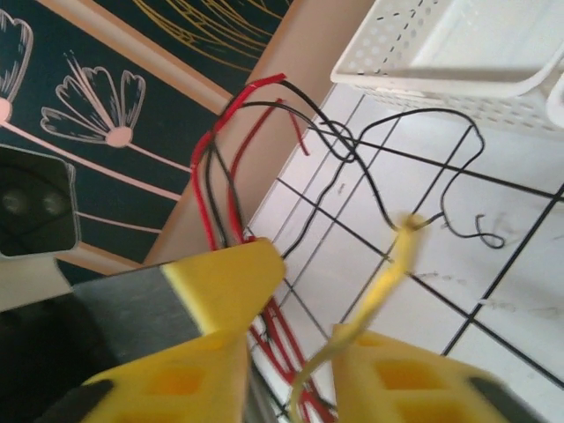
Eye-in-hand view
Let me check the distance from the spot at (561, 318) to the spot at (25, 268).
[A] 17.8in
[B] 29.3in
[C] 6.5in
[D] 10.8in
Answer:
[D]
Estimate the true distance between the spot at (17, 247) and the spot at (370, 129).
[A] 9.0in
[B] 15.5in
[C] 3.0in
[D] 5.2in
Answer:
[B]
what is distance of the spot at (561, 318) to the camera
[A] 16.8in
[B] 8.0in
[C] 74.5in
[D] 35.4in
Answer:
[B]
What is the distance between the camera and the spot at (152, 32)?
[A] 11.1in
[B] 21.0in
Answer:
[B]
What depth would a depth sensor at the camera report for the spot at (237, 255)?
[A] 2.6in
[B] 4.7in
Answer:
[B]
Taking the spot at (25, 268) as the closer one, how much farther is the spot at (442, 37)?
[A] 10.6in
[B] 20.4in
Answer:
[A]
